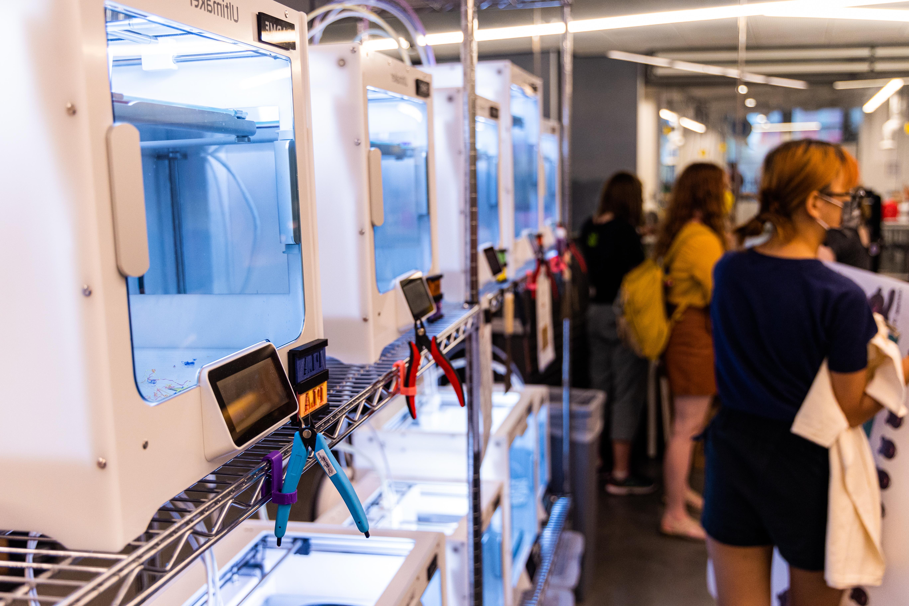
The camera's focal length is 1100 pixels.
Measured point to point, the yellow backpack at (646, 307) and the white 3d printer housing at (372, 193) are 180 cm apart.
The z-distance from the camera to the red-handled pliers at (415, 366) is 152 cm.
Looking at the white 3d printer housing at (372, 193) and the yellow backpack, what sits nearer the lens is the white 3d printer housing.
Between the hanging tag at (543, 322) and the spot at pixel (194, 205), the one more in the foreground is the spot at pixel (194, 205).
The range from the camera to the spot at pixel (451, 178) is 190 cm.
In camera coordinates, the spot at pixel (864, 16) has a depth of 347 cm.
